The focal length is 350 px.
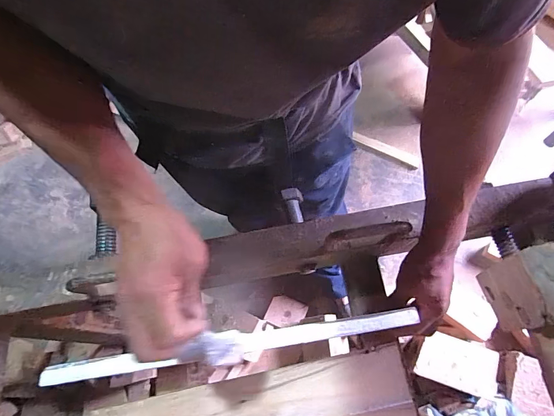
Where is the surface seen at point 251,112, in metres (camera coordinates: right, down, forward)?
(-0.023, -0.090, 0.330)

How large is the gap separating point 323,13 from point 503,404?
3.816 feet

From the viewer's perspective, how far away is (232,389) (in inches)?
18.69

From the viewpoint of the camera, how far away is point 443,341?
0.943 m

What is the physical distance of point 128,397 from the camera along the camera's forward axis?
1.085 m

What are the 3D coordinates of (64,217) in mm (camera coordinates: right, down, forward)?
(-819, 37, 1425)

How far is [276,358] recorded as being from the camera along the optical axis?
3.555 ft

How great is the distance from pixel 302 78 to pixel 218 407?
421 millimetres

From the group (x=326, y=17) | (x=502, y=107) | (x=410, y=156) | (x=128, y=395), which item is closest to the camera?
(x=326, y=17)

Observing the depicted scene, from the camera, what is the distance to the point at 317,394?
454 millimetres

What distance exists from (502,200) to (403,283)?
0.648 ft

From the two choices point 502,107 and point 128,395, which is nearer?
point 502,107

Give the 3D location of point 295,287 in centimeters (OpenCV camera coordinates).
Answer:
(6.7, 27.7, 121.3)

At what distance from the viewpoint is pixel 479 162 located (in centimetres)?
35.5

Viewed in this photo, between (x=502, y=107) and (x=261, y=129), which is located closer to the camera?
(x=502, y=107)

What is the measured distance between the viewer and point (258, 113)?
1.090ft

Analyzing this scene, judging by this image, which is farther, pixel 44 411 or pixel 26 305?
pixel 44 411

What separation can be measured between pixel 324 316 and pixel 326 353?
10.6cm

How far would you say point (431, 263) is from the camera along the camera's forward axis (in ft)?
1.399

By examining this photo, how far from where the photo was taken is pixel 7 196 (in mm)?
1495

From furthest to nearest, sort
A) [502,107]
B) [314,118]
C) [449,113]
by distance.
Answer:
[314,118] > [449,113] > [502,107]

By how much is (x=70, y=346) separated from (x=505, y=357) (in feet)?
4.403

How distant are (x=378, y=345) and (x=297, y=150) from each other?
0.989 feet
